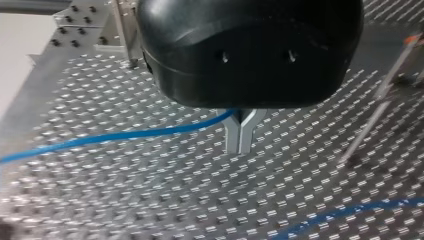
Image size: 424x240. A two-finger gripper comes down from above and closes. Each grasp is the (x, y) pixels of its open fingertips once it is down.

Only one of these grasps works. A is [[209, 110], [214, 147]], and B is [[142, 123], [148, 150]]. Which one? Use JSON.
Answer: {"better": "B", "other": "off_balance"}

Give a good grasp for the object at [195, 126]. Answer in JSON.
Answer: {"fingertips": [[138, 127], [138, 147]]}

